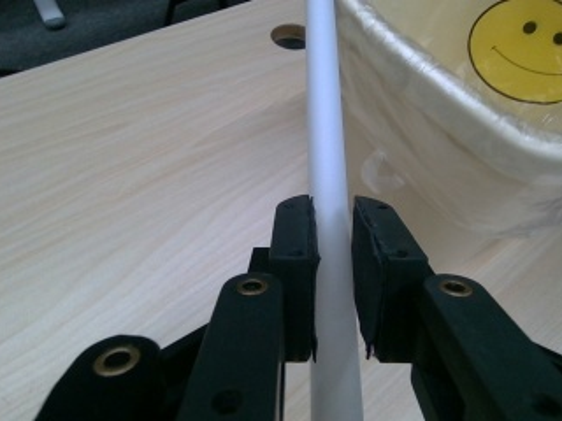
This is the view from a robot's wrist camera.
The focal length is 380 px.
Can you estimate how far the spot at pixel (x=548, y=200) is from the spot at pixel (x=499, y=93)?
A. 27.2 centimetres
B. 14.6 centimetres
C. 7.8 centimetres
B.

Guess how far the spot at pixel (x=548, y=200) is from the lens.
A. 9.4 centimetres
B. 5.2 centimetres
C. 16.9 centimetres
C.

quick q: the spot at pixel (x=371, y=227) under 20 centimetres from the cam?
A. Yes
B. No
A.

